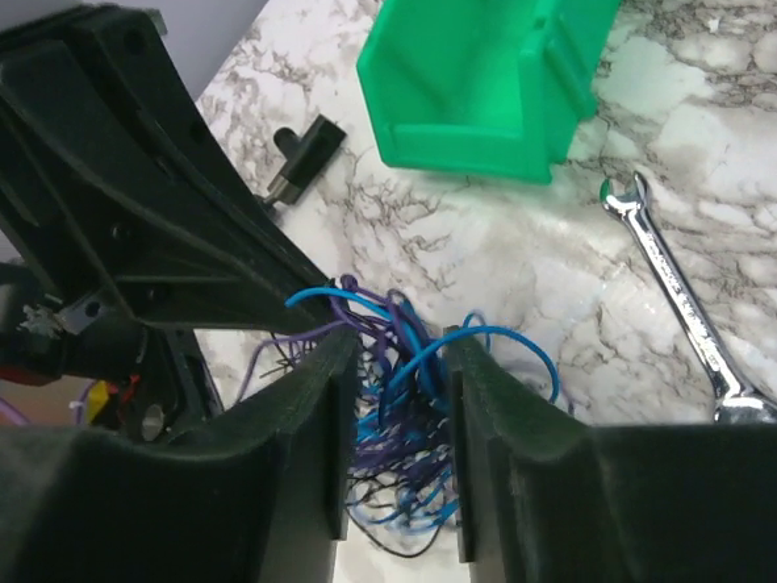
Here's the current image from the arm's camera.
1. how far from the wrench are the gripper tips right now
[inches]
6.1
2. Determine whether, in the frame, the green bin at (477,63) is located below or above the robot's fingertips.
above
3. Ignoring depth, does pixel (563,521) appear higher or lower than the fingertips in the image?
lower
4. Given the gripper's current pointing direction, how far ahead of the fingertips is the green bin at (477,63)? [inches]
10.0
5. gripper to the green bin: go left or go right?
right
